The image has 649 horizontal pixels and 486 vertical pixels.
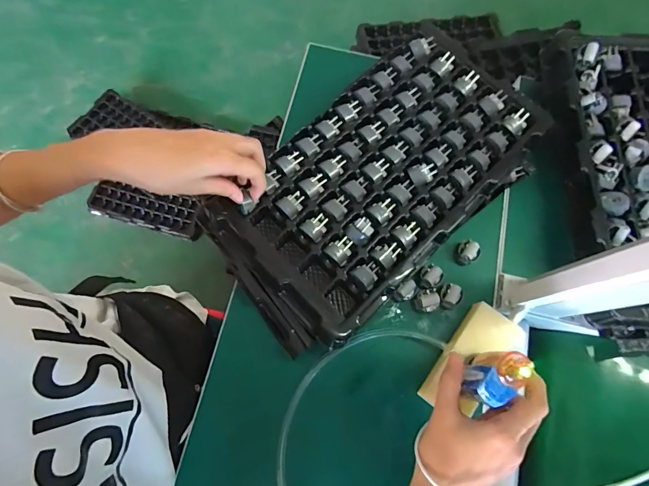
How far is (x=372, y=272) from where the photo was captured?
0.397 metres

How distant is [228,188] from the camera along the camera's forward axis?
37.5 cm

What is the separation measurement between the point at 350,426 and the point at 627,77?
1.725ft

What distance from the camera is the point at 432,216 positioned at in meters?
0.418

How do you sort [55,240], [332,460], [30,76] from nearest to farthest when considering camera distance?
[332,460], [55,240], [30,76]

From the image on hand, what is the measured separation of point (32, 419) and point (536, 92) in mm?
633

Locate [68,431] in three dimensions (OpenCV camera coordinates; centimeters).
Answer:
(-15.6, 11.5, 22.4)

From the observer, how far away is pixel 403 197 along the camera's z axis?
0.419 meters

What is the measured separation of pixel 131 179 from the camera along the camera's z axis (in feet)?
1.031

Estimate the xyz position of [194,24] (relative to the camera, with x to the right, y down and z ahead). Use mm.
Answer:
(-543, -912, 1567)

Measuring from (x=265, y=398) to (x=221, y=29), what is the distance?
5.242 ft

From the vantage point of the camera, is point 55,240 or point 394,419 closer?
point 394,419

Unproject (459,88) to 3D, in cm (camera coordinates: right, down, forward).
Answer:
(16.3, -18.6, 46.4)

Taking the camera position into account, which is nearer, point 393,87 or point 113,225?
point 393,87

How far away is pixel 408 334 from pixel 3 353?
0.348 m

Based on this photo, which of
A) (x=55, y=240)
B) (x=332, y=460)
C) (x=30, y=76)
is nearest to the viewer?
(x=332, y=460)

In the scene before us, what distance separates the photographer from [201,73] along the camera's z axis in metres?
1.457

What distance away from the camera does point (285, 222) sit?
0.401m

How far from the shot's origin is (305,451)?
40.3cm

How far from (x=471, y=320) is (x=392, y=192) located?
6.36 inches

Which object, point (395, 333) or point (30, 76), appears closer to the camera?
point (395, 333)

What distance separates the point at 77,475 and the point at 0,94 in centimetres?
177.0

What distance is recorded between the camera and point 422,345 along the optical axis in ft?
1.366
